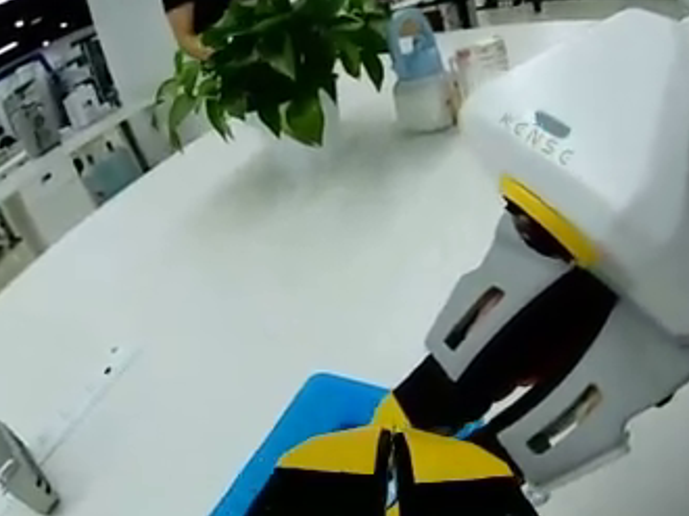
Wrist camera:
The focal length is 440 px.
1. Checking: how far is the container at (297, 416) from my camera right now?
Roughly 10.8 inches.
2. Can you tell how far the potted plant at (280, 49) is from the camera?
The potted plant at (280, 49) sits about 20.4 inches away.
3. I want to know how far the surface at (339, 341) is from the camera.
I'd say 15.2 inches.
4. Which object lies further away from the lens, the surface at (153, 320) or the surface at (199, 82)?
The surface at (199, 82) is more distant.
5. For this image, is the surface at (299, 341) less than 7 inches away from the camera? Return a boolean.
false
